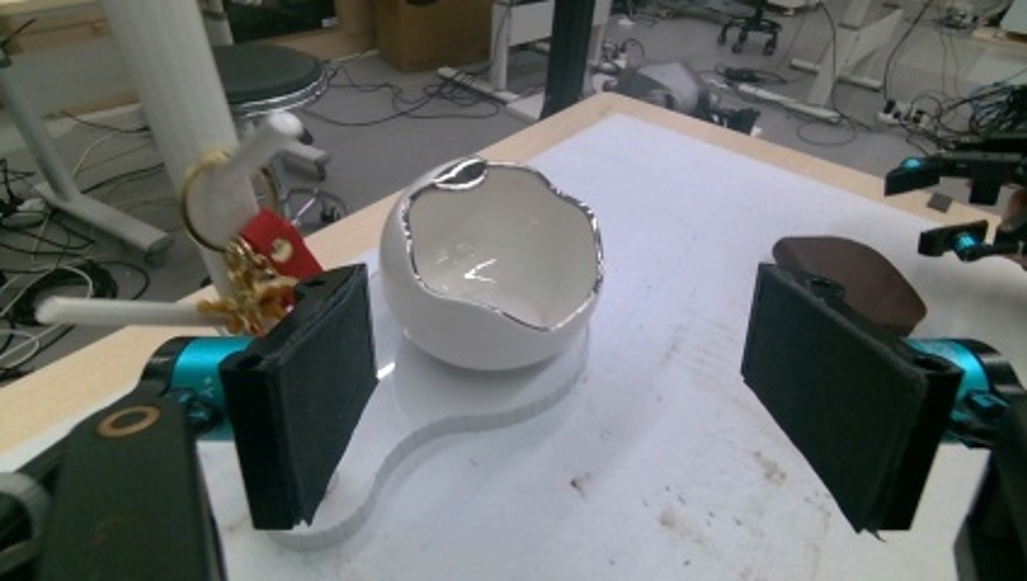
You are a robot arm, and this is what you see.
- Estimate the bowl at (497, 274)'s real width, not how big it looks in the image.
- 132 mm
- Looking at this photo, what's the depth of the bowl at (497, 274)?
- 361 mm
